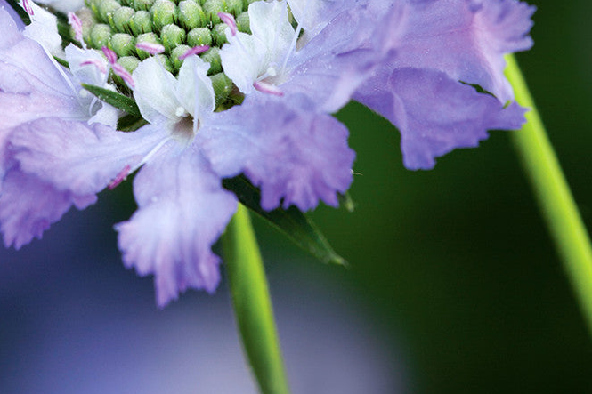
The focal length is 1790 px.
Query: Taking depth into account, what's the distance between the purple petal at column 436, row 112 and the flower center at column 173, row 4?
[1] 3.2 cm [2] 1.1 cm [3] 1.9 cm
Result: 1
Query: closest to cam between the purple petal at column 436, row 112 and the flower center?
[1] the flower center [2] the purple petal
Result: 2
